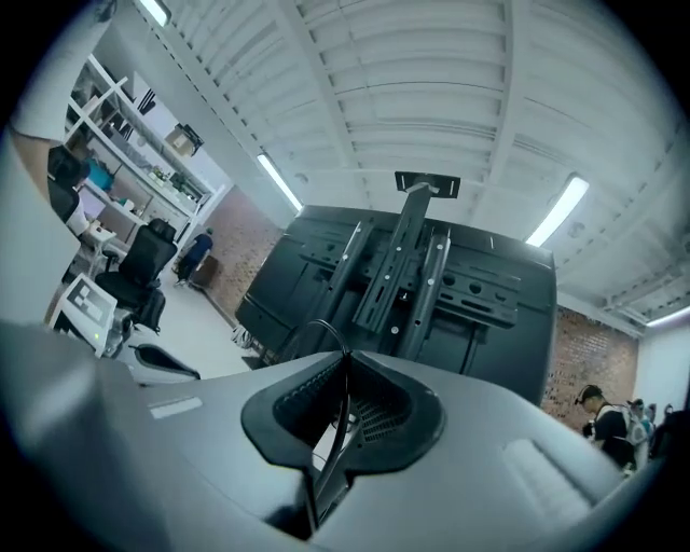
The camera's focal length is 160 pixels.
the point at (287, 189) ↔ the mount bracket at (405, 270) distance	235.7 cm
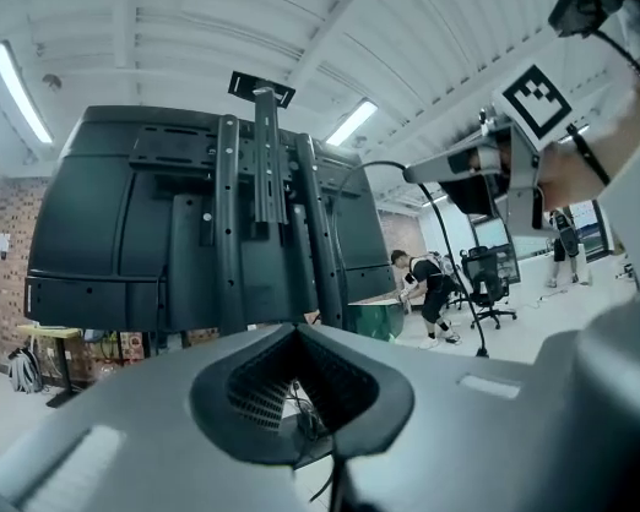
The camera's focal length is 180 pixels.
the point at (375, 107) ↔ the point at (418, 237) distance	444.5 cm
